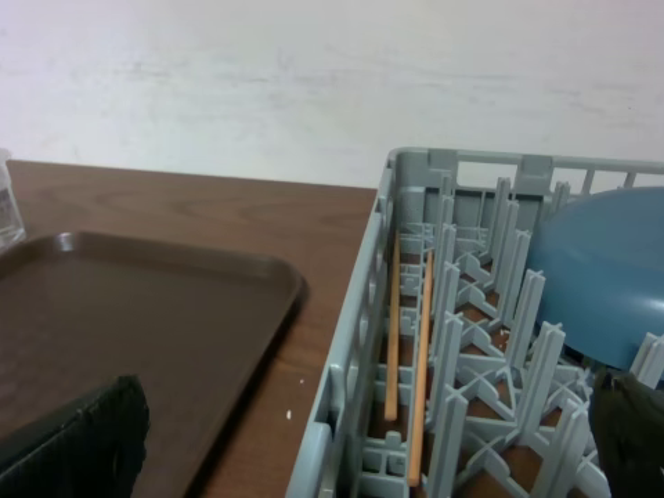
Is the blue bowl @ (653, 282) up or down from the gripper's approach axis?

Down

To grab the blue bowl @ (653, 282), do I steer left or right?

Right

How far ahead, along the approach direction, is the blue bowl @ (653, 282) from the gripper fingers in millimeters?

161 millimetres

